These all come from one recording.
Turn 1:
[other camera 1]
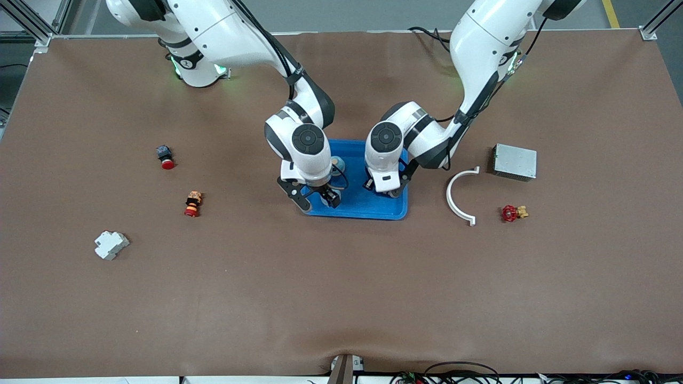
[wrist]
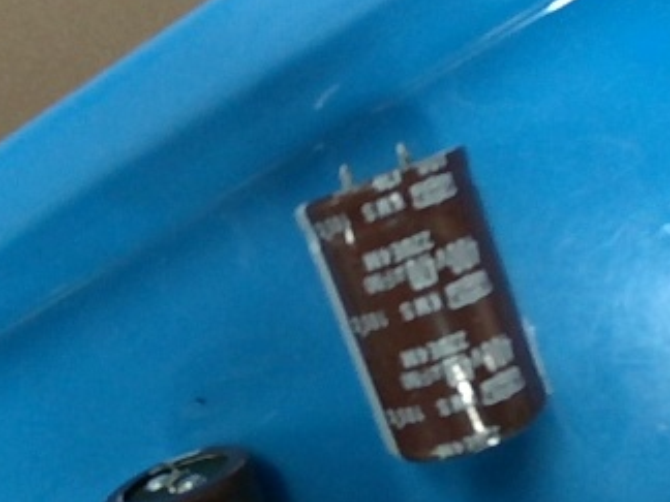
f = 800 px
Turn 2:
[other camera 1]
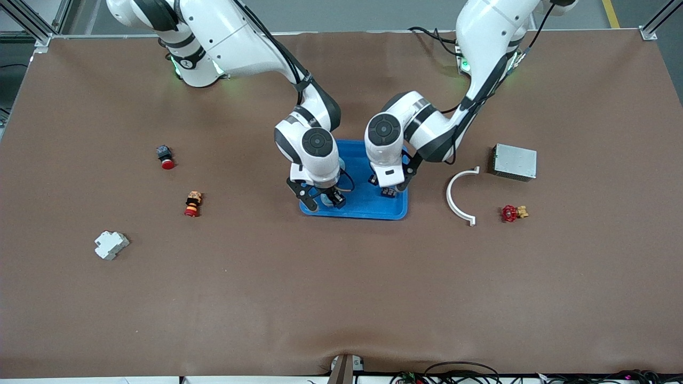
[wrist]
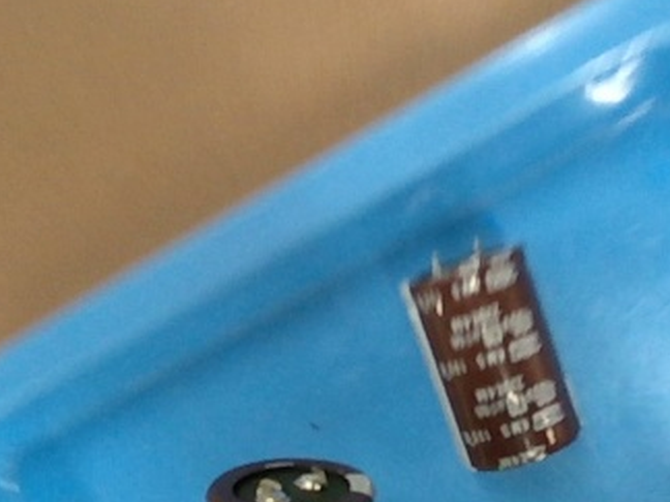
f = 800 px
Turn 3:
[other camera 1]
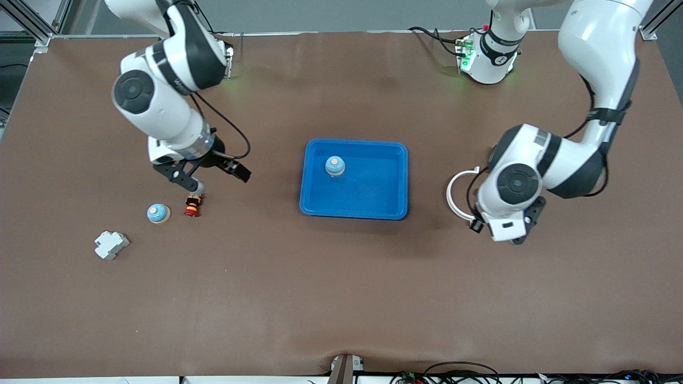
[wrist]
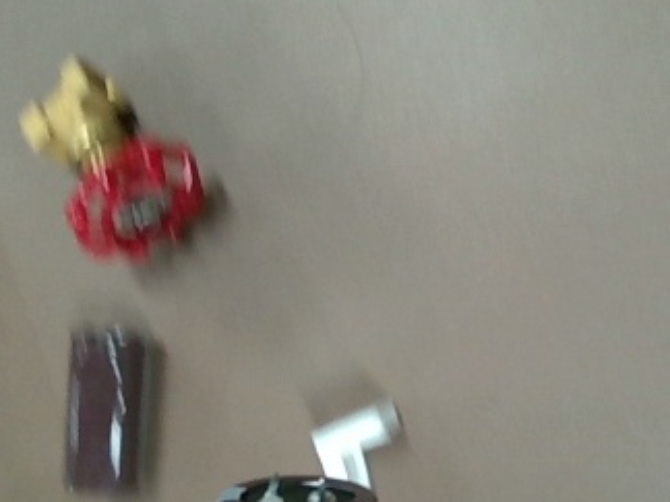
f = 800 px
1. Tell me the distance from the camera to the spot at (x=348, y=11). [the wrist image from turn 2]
Estimated at 203 mm.
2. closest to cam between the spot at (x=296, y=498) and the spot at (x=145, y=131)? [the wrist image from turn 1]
Looks like the spot at (x=145, y=131).
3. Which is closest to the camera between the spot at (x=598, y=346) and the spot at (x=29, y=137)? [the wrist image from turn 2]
The spot at (x=598, y=346) is nearer.
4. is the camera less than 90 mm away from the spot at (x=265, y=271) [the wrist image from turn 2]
no
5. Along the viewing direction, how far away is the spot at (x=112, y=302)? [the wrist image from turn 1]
It's 159 mm away.
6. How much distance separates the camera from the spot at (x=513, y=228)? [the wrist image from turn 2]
It's 196 mm away.
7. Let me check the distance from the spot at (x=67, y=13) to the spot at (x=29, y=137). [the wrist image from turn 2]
Somewhere around 35 mm.
